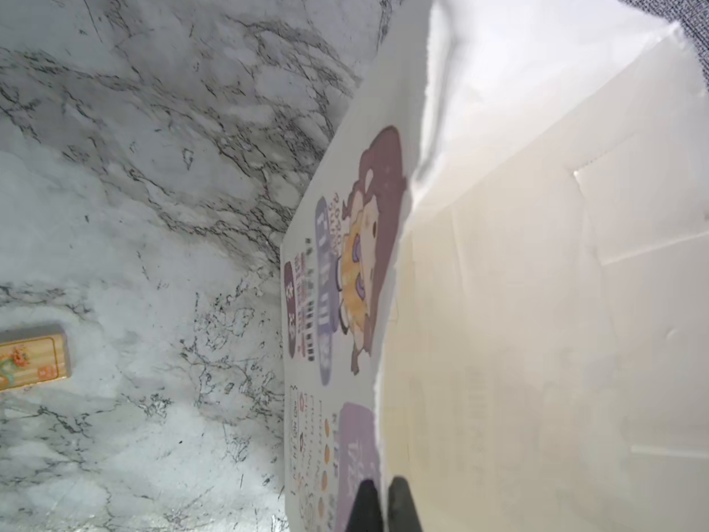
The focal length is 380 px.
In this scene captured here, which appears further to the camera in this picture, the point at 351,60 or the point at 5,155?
the point at 351,60

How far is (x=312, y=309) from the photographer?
0.631 feet

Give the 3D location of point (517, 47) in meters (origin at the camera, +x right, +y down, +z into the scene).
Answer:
(0.045, -0.056, 0.104)

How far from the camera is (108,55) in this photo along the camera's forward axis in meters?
0.309

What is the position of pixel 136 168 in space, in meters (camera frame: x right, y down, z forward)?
(-0.167, -0.069, 0.306)

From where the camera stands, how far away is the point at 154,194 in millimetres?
308

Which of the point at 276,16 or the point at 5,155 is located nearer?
the point at 5,155

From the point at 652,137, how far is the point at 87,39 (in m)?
0.370

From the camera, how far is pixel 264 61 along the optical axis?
1.186 feet

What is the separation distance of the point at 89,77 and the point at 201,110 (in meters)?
0.077

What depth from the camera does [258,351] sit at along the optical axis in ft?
1.059

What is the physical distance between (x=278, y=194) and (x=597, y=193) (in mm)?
256

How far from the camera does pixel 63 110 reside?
0.292 metres

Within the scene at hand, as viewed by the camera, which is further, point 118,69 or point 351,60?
point 351,60

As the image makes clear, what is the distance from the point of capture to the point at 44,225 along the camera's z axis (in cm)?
27.8

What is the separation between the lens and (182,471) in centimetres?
28.8

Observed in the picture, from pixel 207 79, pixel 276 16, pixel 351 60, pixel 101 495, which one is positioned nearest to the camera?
pixel 101 495

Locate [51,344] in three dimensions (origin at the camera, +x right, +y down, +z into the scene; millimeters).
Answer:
(-198, 49, 259)

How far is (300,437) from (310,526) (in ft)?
0.178

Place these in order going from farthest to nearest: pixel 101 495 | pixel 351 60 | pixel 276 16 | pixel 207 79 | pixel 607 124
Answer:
1. pixel 351 60
2. pixel 276 16
3. pixel 207 79
4. pixel 101 495
5. pixel 607 124

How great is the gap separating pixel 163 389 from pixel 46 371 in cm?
7.1

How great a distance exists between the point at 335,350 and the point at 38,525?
0.848ft

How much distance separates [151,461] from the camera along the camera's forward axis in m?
0.281
